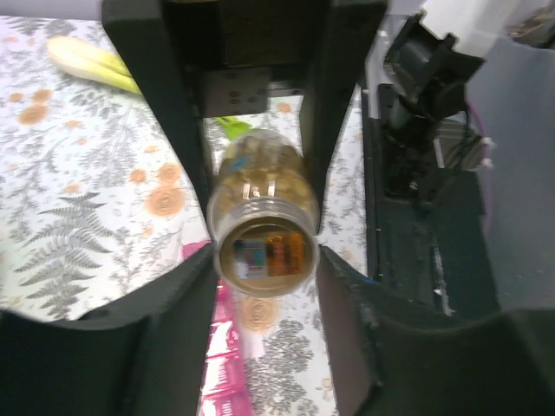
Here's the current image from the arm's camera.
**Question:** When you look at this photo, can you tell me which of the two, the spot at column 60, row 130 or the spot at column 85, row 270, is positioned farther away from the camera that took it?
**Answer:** the spot at column 60, row 130

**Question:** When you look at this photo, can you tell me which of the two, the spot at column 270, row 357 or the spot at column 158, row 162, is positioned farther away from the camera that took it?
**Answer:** the spot at column 158, row 162

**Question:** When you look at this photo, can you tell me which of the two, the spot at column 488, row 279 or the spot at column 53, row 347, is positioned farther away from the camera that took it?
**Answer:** the spot at column 488, row 279

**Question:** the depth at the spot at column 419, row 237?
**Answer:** 37.7 centimetres

